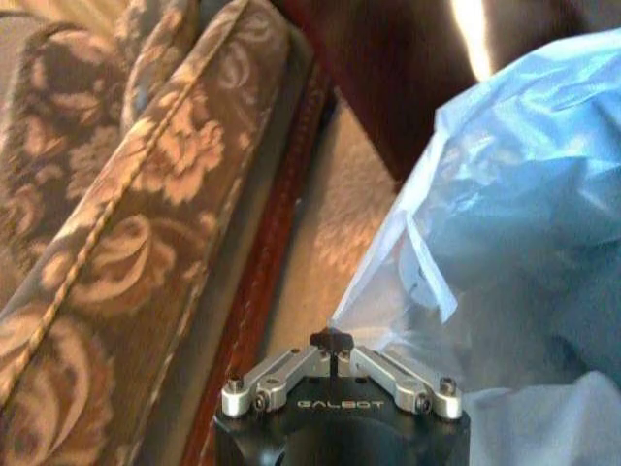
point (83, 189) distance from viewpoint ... 101.1 centimetres.
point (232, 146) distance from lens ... 68.3 centimetres.
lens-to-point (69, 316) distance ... 43.1 centimetres.
